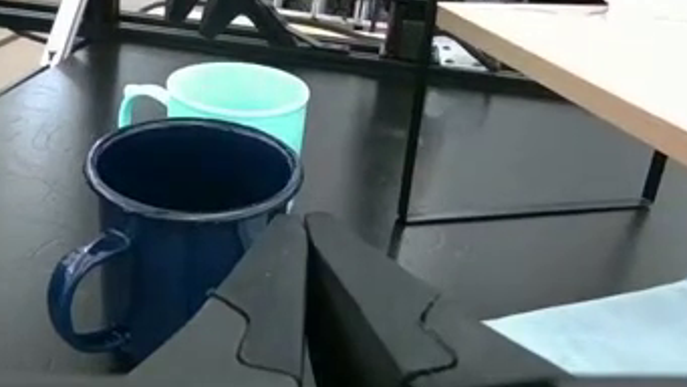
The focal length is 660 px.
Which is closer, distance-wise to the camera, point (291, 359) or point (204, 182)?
point (291, 359)

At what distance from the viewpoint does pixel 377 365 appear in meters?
0.066

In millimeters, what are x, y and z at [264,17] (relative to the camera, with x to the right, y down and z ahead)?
(-88, -197, 709)

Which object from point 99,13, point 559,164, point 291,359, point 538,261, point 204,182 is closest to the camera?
point 291,359

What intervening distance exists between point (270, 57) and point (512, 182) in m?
0.314

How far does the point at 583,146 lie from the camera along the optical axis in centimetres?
63.0

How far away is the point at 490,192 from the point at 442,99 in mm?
193

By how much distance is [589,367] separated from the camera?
1.178 ft

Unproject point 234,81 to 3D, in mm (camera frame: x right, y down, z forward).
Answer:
(-72, -74, 421)

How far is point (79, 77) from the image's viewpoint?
2.012ft

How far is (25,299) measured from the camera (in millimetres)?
332

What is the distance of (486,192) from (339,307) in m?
0.456

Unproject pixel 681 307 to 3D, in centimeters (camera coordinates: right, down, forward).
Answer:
(18.8, 6.2, 41.1)

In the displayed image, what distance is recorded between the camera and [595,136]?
65.9cm

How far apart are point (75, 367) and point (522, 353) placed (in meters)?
0.283

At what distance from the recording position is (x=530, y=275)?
432 mm

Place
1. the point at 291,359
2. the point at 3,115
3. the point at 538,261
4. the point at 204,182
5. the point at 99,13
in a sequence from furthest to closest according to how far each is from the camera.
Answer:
1. the point at 99,13
2. the point at 3,115
3. the point at 538,261
4. the point at 204,182
5. the point at 291,359

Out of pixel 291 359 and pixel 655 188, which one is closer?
pixel 291 359

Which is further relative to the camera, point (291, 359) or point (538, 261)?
point (538, 261)

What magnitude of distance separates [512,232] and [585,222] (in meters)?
0.063

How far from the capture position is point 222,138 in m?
0.336

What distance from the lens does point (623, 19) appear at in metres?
0.378

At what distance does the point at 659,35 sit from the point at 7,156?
1.419 ft
